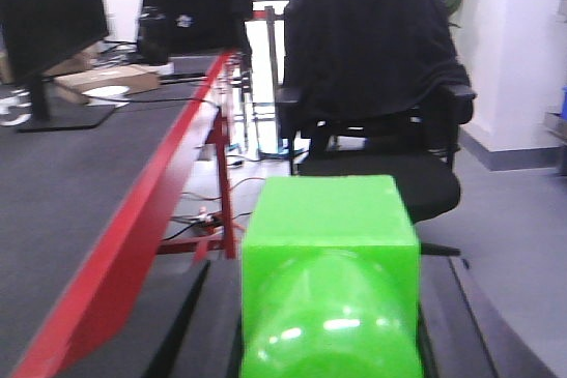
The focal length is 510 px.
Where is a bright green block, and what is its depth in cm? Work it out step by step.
Position in the image: (329, 220)
Edge pixels: (242, 296), (420, 296)
Apparent span = 420 - 242 = 178 px
Actual span: about 3.1 cm
Depth = focal length * actual span / apparent span = 510 * 3.1 / 178 = 8.9 cm
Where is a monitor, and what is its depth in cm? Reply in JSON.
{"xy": [47, 2], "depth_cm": 104.9}
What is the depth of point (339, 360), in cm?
7.4
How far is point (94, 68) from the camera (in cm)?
161.2
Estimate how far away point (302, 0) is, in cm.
171.7
